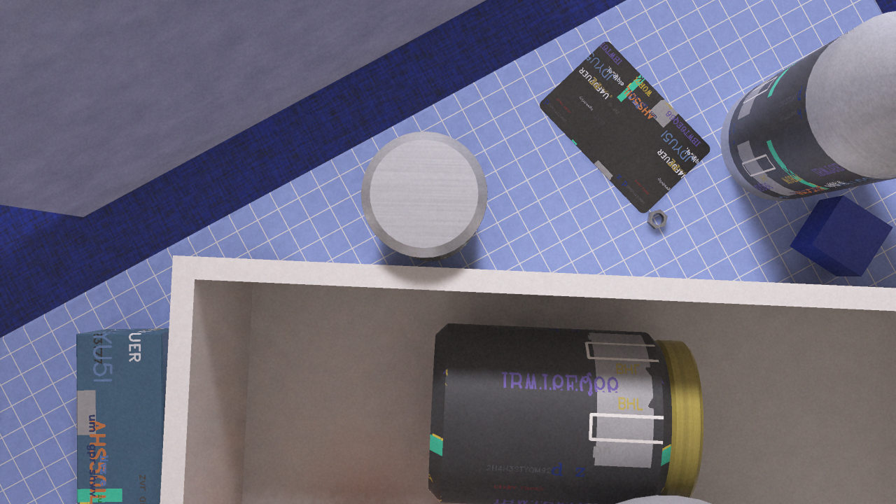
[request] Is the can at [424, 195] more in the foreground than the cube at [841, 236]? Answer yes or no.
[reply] yes
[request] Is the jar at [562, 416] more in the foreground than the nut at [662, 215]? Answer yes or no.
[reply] yes
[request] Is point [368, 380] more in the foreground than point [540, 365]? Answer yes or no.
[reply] no
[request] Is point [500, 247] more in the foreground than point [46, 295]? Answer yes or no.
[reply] yes
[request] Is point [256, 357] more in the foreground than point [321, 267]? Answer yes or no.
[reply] no
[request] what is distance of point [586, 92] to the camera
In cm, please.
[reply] 51.0 cm
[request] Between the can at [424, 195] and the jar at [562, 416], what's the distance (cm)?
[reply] 12.4 cm
